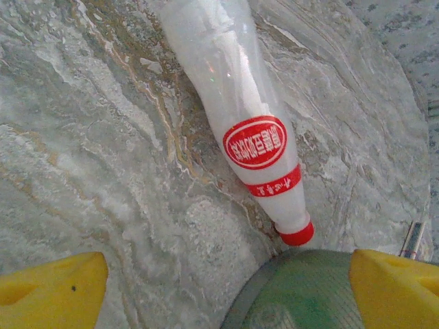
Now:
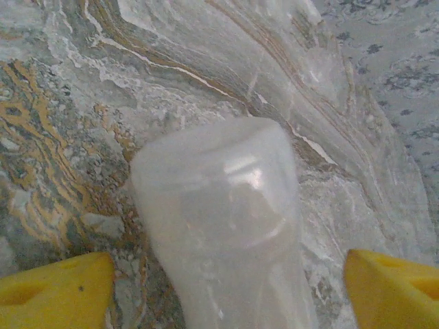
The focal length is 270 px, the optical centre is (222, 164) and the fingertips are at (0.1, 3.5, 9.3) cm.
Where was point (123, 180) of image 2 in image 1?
[156, 42]
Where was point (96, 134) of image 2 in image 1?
[136, 14]
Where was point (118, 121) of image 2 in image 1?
[146, 7]
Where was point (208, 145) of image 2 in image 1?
out of view
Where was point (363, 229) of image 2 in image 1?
[341, 103]
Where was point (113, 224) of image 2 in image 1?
[156, 66]
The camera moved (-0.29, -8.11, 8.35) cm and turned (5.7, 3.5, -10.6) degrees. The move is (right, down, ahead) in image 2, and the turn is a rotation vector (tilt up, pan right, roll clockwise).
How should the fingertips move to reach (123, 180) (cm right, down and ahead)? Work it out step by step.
Same point in image 1: (156, 42)
Lens distortion: small
Corrected for the turn = (156, 42) rotated by (-5.7, -3.5, 10.6) degrees = (162, 60)
Shift in y = 60 - 180 = -120 px
Pixels from centre = 60 - 164 = -104 px
Depth = (focal length × move down - pixels from centre × move ahead) / shift = (270 × (-8.11) - (-104) × 8.35) / (-120) = (-2189.7 - (-868.4)) / (-120) = -1321.3 / (-120) = 11.0 cm
Right of the camera = (x - centre x) × depth / focal length = (123 - 222) × 11.0 / 270 = -4.0 cm
Down from the camera = (y - centre y) × depth / focal length = (180 - 164) × 11.0 / 270 = 0.7 cm
From the fingertips = (right, down, depth) - fingertips = (-4.0, 0.7, 11.0) - (0.1, 3.5, 9.3) = (-4.1, -2.8, 1.7) cm
Is that point where the fingertips would close? no
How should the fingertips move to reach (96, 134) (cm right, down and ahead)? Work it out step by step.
Same point in image 1: (136, 14)
Lens distortion: small
Corrected for the turn = (136, 14) rotated by (-5.7, -3.5, 10.6) degrees = (148, 31)
Shift in y = 31 - 134 = -103 px
Pixels from centre = 31 - 164 = -133 px
Depth = (focal length × move down - pixels from centre × move ahead) / shift = (270 × (-8.11) - (-133) × 8.35) / (-103) = (-2189.7 - (-1110.55)) / (-103) = -1079.15 / (-103) = 10.5 cm
Right of the camera = (x - centre x) × depth / focal length = (96 - 222) × 10.5 / 270 = -4.9 cm
Down from the camera = (y - centre y) × depth / focal length = (134 - 164) × 10.5 / 270 = -1.2 cm
From the fingertips = (right, down, depth) - fingertips = (-4.9, -1.2, 10.5) - (0.1, 3.5, 9.3) = (-5.0, -4.7, 1.2) cm
Is that point where the fingertips would close? no
